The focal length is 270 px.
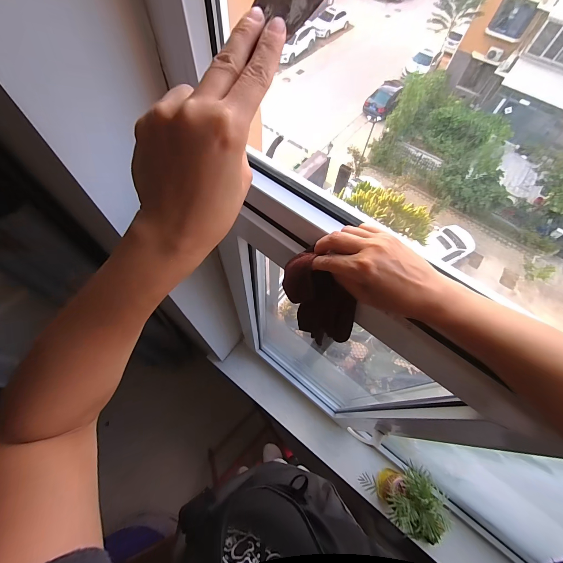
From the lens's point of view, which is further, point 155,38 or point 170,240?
point 155,38

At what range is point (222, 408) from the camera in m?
1.892

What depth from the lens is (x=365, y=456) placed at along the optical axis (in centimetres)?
108.0

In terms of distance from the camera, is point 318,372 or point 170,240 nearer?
point 170,240

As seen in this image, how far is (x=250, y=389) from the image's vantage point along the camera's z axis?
1166mm

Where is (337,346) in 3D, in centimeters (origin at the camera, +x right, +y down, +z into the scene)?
(24.8, 28.4, 119.4)

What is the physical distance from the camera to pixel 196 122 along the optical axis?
0.494ft

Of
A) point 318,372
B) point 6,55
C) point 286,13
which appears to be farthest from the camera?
point 318,372

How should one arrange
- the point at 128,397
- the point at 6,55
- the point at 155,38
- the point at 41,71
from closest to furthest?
the point at 6,55
the point at 41,71
the point at 155,38
the point at 128,397

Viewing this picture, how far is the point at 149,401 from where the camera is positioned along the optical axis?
1819 millimetres

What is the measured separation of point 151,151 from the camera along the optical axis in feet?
0.555

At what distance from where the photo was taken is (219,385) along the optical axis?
76.80 inches

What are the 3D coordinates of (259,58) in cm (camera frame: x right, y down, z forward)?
(-1.4, -13.7, 16.7)

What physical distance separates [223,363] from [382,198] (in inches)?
36.10

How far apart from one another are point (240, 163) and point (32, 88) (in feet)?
0.690

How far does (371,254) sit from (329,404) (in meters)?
1.015

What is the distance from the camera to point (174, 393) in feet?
6.210

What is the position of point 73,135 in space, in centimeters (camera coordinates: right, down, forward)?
(-20.6, -14.5, 26.9)

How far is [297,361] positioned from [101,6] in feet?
3.679

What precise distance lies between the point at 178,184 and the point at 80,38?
0.664 feet

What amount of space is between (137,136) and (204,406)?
2.018m

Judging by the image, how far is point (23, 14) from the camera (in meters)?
0.206

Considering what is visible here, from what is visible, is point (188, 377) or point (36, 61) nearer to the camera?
point (36, 61)
